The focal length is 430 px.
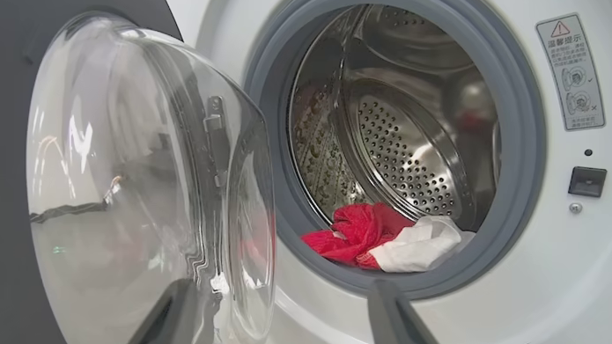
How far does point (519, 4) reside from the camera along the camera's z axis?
1.074ft

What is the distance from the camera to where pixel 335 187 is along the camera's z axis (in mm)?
791

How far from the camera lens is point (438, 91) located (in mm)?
746

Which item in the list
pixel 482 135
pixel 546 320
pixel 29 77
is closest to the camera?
pixel 29 77

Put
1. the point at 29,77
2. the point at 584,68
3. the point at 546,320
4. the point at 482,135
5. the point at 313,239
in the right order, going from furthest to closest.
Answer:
the point at 482,135
the point at 313,239
the point at 546,320
the point at 584,68
the point at 29,77

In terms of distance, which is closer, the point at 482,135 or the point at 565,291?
the point at 565,291

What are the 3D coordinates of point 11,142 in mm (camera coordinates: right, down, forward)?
(-129, -14, 177)

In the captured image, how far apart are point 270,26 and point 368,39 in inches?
13.07

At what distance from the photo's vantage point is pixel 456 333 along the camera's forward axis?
43.0 centimetres

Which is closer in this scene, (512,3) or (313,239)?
(512,3)

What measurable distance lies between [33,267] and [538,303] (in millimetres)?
382

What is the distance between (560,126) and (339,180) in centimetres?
48.9

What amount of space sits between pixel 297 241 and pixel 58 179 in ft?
1.20

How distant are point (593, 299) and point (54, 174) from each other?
0.38 m

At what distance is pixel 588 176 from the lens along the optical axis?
33.0 cm

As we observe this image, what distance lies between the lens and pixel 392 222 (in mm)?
567

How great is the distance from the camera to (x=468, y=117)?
733 mm

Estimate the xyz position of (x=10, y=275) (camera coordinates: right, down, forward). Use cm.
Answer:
(-12.4, 4.3, 16.5)

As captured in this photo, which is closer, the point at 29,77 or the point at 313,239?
the point at 29,77

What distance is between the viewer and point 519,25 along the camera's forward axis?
332 mm

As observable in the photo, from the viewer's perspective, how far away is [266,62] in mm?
479

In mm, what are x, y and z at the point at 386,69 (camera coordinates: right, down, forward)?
(133, -173, 773)

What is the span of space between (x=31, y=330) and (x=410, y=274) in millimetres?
390
